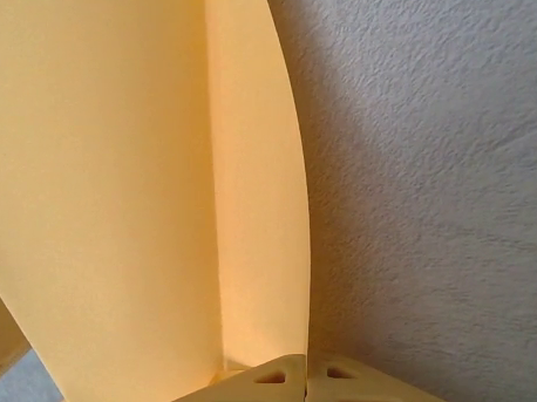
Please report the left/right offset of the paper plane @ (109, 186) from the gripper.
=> left by 5.0 centimeters
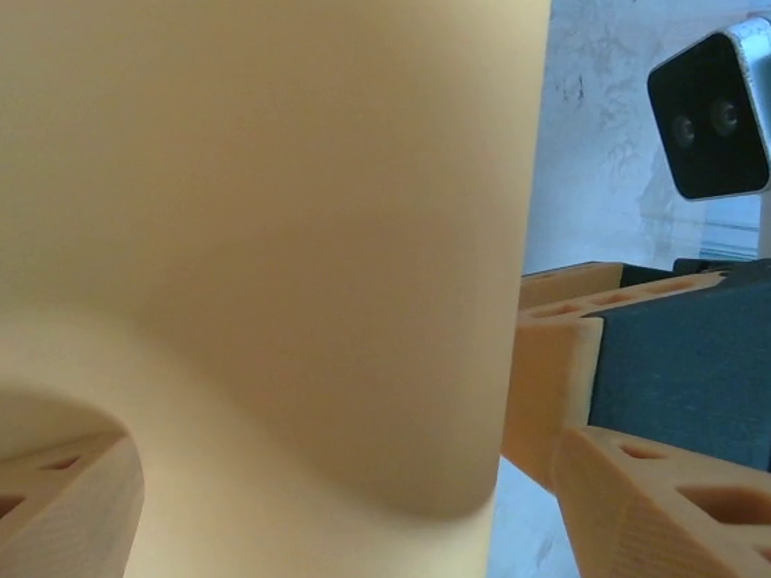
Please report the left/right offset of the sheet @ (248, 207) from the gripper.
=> left by 1.6 centimeters
